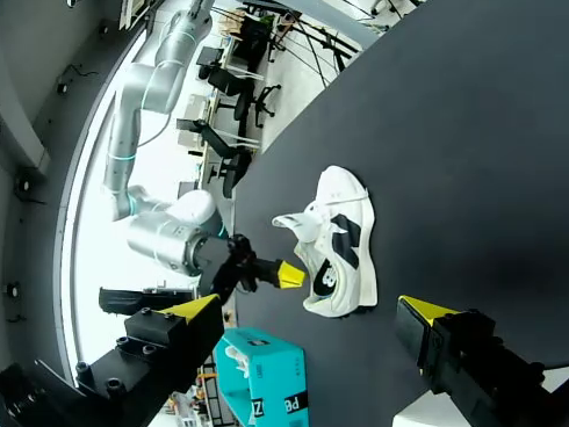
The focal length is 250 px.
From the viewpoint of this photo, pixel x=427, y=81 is 32.8 centimeters away.
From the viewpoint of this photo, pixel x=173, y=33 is 55.2 centimeters away.
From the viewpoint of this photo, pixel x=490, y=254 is 22.8 centimeters away.
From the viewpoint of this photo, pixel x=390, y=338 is 35.2 centimeters away.
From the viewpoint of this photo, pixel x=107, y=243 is 266.8 centimeters away.
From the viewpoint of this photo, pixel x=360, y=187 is 42.9 centimeters away.
